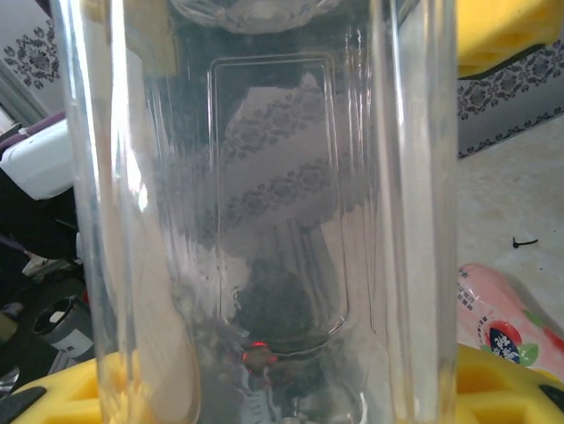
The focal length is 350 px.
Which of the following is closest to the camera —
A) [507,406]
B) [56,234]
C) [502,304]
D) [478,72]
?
[507,406]

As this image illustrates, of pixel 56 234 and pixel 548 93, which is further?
pixel 548 93

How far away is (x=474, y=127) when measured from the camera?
698mm

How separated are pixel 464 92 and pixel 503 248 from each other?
335 millimetres

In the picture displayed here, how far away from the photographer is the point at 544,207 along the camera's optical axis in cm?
49.3

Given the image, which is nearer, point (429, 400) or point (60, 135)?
point (429, 400)

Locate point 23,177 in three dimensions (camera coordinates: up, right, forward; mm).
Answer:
(36, -271, 363)

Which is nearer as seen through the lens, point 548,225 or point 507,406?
point 507,406

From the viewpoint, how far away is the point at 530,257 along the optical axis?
44.6cm

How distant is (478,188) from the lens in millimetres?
580

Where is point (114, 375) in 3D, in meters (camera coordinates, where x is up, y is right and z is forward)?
(-0.030, -0.031, 0.064)

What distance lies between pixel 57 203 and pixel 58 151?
0.090 metres

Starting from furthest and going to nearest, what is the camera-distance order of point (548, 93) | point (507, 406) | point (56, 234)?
point (548, 93) → point (56, 234) → point (507, 406)

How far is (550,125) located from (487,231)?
27.9cm

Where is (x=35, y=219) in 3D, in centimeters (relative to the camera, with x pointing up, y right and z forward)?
(-0.9, -28.2, 39.6)

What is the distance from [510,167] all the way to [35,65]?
0.835 m

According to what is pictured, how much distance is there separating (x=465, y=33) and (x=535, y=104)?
2.416 feet

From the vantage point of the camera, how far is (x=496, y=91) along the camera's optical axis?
2.178 feet

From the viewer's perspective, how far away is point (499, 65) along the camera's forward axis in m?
0.127

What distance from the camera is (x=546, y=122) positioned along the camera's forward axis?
0.627 m

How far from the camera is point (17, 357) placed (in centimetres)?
80.3

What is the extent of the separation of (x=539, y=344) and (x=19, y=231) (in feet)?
1.803

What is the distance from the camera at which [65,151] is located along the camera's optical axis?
13.41 inches
